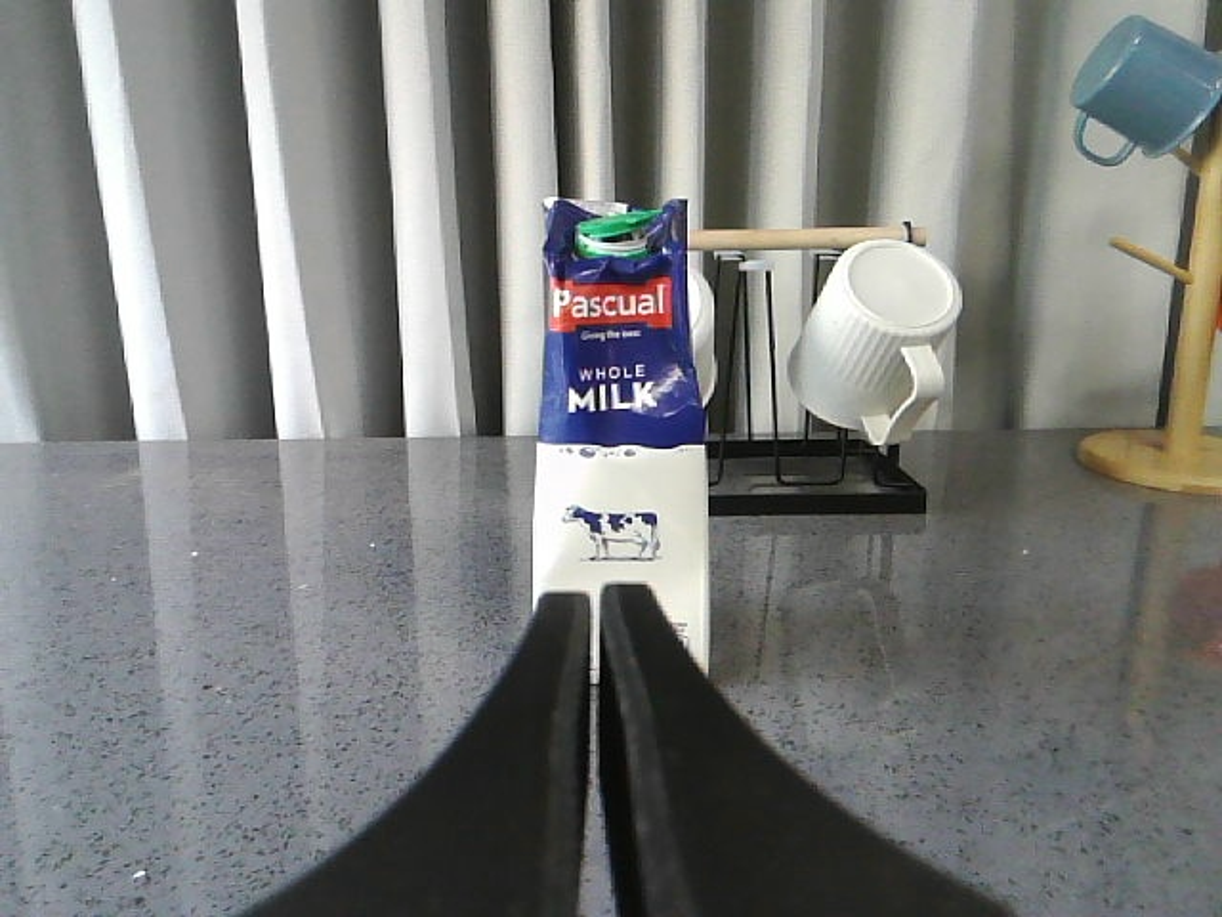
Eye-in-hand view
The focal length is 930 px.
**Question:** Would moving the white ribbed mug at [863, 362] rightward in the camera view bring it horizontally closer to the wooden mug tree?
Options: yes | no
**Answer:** yes

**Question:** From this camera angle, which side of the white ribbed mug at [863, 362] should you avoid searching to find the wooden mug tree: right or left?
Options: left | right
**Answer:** left

